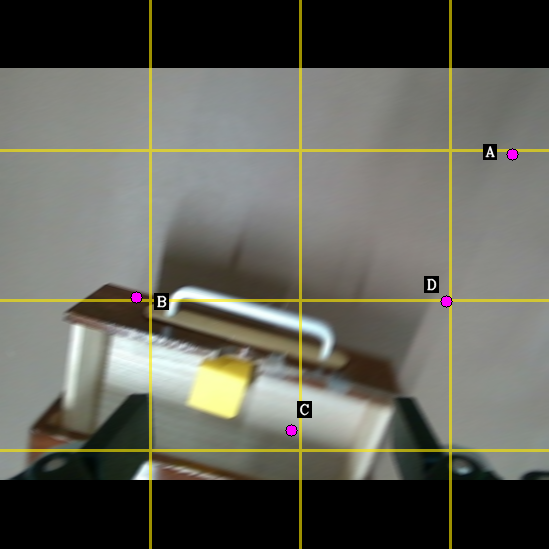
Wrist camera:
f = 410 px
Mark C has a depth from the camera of 48.0 centimeters.
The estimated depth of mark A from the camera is 46.4 centimeters.
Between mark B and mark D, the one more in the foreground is mark B.
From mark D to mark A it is 20.1 centimeters.
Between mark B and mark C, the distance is 23.0 centimeters.
